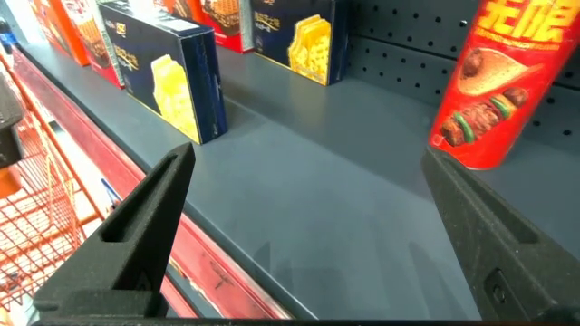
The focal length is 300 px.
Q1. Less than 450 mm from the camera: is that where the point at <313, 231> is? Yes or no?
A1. yes

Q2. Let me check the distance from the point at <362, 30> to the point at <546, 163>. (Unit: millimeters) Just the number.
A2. 261

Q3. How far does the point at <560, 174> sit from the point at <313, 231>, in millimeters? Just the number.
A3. 235

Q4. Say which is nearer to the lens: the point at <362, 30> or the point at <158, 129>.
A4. point at <158, 129>

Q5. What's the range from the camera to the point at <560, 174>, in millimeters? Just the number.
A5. 262

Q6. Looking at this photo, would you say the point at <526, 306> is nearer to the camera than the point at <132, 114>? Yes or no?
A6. yes

